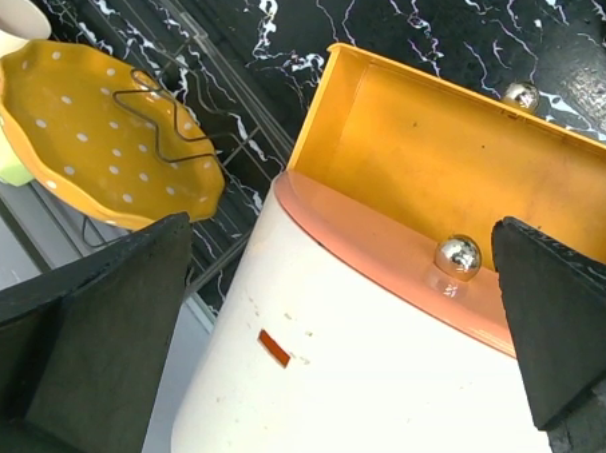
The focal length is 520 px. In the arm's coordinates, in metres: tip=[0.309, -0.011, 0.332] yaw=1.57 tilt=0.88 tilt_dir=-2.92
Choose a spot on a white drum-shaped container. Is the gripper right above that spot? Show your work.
White drum-shaped container: at (352, 364)
Where the gripper would land: (424, 187)
Offset right in the image ~ -0.014 m
Offset up in the image ~ -0.068 m
Image right, in the arm's axes = (cos(yaw), sin(yaw)) = (cos(1.57), sin(1.57)) = (0.001, 1.000)
Image up, in the arm's axes = (-sin(yaw), cos(yaw)) = (-1.000, 0.001)
Move = offset right * image right + offset up * image up = -0.014 * (0.001, 1.000) + (-0.068) * (-1.000, 0.001) = (0.068, -0.014) m
Goal = tip + move = (0.309, -0.011) + (0.068, -0.014) = (0.377, -0.025) m
Distance to move = sqrt(0.068**2 + (-0.014)**2) = 0.069 m
Lined up (within 0.02 m)? 0.069 >= 0.02, so no
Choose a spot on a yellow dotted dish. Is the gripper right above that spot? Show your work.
Yellow dotted dish: at (91, 148)
Where the gripper would land: (424, 187)
Offset right in the image ~ -0.249 m
Offset up in the image ~ 0.024 m
Image right, in the arm's axes = (cos(yaw), sin(yaw)) = (cos(1.57), sin(1.57)) = (0.001, 1.000)
Image up, in the arm's axes = (-sin(yaw), cos(yaw)) = (-1.000, 0.001)
Move = offset right * image right + offset up * image up = -0.249 * (0.001, 1.000) + 0.024 * (-1.000, 0.001) = (-0.024, -0.249) m
Goal = tip + move = (0.309, -0.011) + (-0.024, -0.249) = (0.285, -0.260) m
Distance to move = sqrt((-0.024)**2 + (-0.249)**2) = 0.250 m
Lined up (within 0.02 m)? 0.250 >= 0.02, so no
